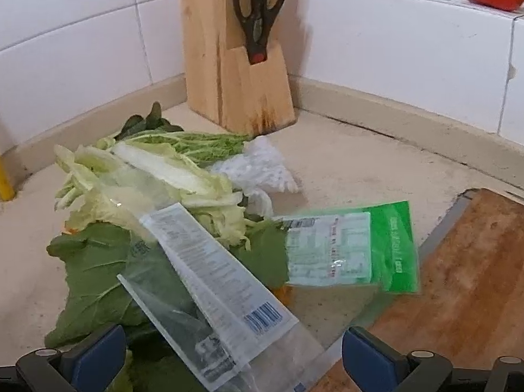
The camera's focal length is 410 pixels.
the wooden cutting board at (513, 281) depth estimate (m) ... 0.226
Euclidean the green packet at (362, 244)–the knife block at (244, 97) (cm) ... 26.9
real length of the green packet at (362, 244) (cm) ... 8.1
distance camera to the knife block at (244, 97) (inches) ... 17.5
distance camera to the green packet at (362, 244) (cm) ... 24.3
